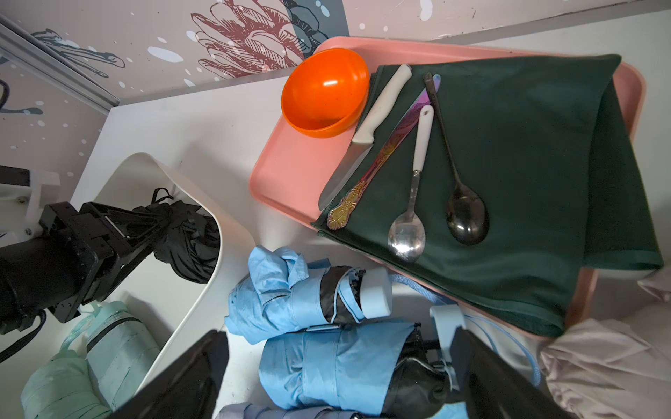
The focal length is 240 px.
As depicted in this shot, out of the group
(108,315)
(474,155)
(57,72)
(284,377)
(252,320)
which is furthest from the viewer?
(57,72)

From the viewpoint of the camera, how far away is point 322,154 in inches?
12.76

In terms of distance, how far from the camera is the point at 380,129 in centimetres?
30.1

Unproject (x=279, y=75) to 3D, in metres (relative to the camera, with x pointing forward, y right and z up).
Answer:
(0.436, -0.106, 0.227)

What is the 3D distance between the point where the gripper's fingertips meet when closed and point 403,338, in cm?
12.5

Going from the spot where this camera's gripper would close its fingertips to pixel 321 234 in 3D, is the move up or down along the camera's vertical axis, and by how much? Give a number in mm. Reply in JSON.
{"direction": "up", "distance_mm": 22}

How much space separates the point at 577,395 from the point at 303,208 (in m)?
0.277

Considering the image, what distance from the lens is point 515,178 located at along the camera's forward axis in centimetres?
23.2

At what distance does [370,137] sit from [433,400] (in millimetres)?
248

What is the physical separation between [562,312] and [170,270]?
17.97 inches

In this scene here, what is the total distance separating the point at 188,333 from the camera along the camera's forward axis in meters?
0.234

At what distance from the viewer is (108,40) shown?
455mm

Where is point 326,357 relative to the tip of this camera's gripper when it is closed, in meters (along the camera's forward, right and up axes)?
(0.107, -0.009, -0.070)

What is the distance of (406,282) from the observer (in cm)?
24.1

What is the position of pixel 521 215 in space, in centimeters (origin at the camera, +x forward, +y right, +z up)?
(22.2, 17.5, -0.7)

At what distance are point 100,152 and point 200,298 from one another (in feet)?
1.722

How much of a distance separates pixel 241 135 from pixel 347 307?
31.7cm

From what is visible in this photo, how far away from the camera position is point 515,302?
0.635 ft

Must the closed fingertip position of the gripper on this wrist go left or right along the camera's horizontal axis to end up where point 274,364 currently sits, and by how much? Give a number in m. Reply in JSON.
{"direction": "left", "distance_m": 0.056}

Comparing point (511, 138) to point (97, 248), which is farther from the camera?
point (511, 138)

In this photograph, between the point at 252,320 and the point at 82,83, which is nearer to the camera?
the point at 252,320

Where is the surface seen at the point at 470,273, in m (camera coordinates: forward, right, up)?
(0.224, 0.128, -0.059)

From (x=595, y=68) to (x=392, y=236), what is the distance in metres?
0.239

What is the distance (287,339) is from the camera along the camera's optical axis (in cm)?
22.5

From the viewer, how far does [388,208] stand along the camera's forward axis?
26.8 centimetres

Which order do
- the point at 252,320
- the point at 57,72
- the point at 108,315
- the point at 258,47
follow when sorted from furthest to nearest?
the point at 57,72 → the point at 258,47 → the point at 108,315 → the point at 252,320

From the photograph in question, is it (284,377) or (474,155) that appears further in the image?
(474,155)
